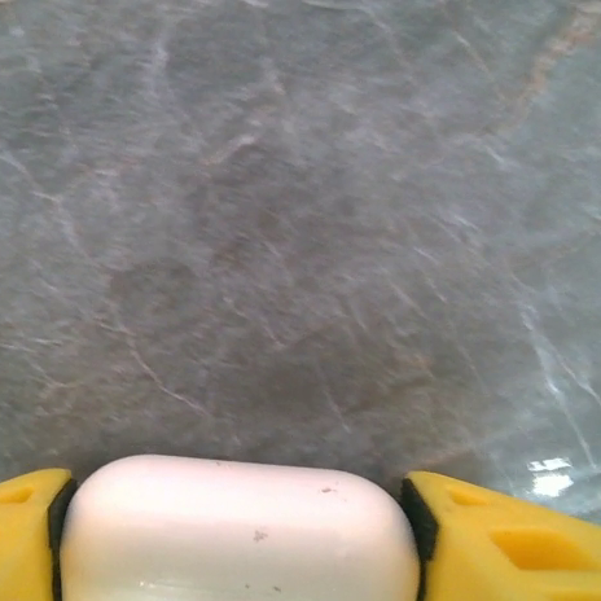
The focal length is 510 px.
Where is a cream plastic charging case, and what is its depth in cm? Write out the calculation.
Position in the image: (175, 538)
Endpoints: (64, 538), (412, 538)
Span in pixels = 412 - 64 = 348 px
Real span ~ 5.5 cm
Distance from the camera = focal length * real span / span in pixels = 510 * 5.5 / 348 = 8.1 cm
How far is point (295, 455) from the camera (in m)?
0.094
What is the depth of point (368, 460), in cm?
9.4
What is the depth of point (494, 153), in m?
0.084
